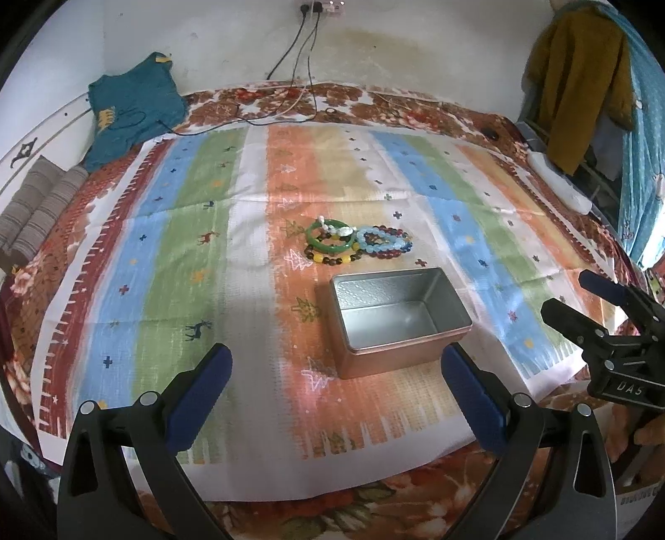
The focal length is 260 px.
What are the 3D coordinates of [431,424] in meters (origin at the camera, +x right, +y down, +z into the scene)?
(0.104, 0.163, 0.222)

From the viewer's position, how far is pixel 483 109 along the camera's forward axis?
0.99 metres

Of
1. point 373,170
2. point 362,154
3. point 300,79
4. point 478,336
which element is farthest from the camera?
point 300,79

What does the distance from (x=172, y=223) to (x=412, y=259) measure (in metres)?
0.41

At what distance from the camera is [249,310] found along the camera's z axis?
0.30 m

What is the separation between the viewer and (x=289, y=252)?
0.37m

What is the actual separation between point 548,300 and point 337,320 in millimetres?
185

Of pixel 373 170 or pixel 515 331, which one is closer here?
pixel 515 331

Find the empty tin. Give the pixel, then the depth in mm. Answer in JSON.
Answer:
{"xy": [399, 317], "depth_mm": 317}

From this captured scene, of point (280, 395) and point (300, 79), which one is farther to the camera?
point (300, 79)

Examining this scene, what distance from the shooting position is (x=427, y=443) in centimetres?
20.5

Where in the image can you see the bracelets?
(359,246)

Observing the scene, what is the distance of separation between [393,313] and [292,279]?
5.46 inches

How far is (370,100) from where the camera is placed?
869 millimetres

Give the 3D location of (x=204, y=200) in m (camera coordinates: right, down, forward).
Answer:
(-0.240, -0.130, 0.427)

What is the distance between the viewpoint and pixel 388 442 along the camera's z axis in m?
0.21

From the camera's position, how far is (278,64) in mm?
796

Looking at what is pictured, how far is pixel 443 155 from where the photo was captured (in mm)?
703

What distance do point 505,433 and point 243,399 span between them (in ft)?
0.79
